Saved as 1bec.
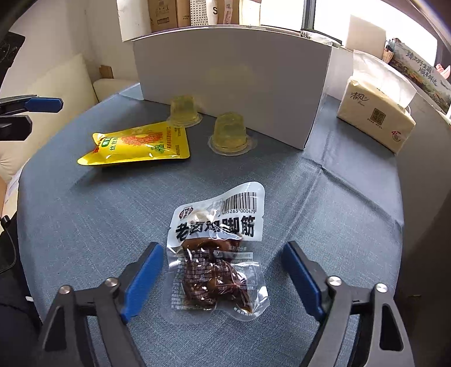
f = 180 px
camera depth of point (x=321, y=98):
0.144 m
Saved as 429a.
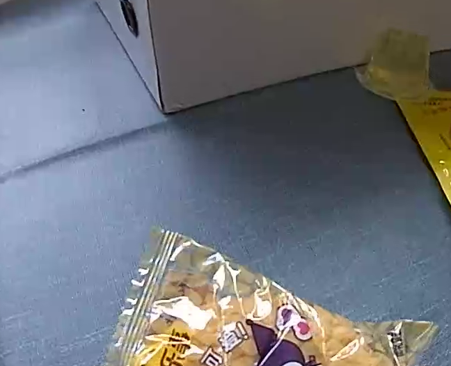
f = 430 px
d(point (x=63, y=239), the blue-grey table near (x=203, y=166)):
0.068 m
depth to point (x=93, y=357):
0.130 m
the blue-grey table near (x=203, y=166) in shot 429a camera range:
0.189 m
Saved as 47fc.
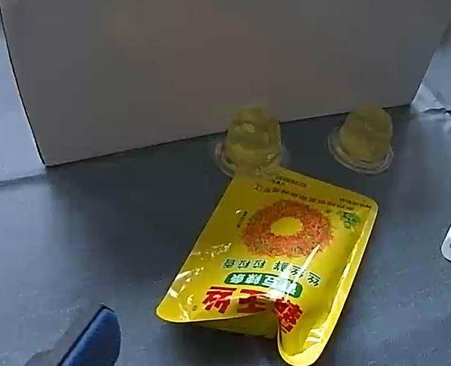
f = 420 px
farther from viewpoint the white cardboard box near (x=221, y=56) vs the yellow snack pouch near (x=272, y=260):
the white cardboard box
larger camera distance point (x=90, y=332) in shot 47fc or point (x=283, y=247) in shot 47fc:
point (x=283, y=247) in shot 47fc
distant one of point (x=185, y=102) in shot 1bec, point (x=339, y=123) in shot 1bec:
point (x=339, y=123) in shot 1bec
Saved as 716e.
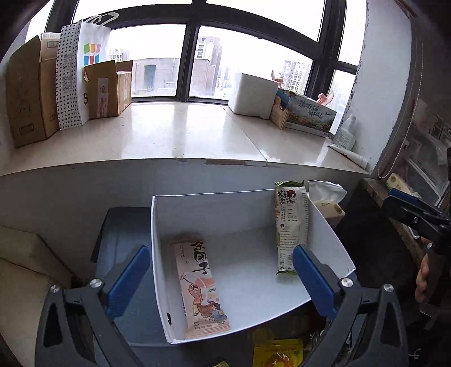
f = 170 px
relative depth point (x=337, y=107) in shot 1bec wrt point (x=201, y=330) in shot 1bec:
0.204 m
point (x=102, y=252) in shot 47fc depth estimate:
0.219 m
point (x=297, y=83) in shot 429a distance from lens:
0.233 m
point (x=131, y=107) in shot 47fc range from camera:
0.240 m
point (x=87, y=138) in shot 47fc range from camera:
0.247 m
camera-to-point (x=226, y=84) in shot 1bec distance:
0.184 m
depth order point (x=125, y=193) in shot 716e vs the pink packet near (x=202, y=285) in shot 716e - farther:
point (x=125, y=193) in shot 716e
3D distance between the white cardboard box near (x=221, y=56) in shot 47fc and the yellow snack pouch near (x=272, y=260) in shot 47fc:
0.117 m
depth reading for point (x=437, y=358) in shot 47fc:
0.186 m
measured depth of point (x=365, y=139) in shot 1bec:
0.221 m
